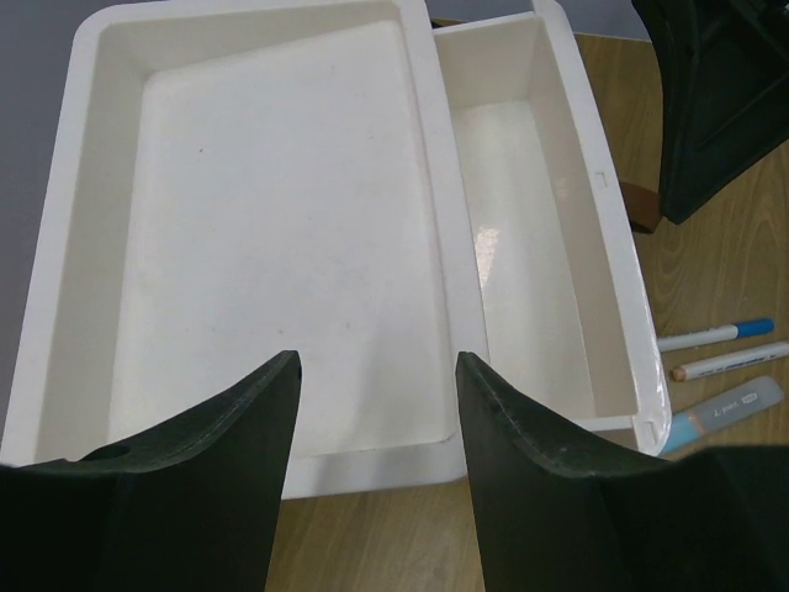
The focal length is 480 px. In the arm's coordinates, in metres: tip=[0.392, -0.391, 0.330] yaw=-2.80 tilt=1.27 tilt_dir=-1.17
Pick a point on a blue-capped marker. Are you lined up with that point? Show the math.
Blue-capped marker: pixel (762, 326)
Going straight down, the gripper lands at: (410, 402)
Error right in the image ≈ 0.269 m
Error up in the image ≈ 0.097 m
Image right, in the arm's axes = (cos(yaw), sin(yaw)) = (cos(-2.80), sin(-2.80)) = (-0.942, -0.335)
Image up, in the arm's axes = (-sin(yaw), cos(yaw)) = (0.335, -0.942)
Move = error right × image right + error up × image up = 0.269 × (-0.942, -0.335) + 0.097 × (0.335, -0.942) = (-0.221, -0.181) m
New position = tip + move = (0.392, -0.391) + (-0.221, -0.181) = (0.171, -0.572) m
Length of the move = √((-0.221)² + (-0.181)²) = 0.286 m
Lined up (within 0.02 m)? 0.286 ≥ 0.02, so no
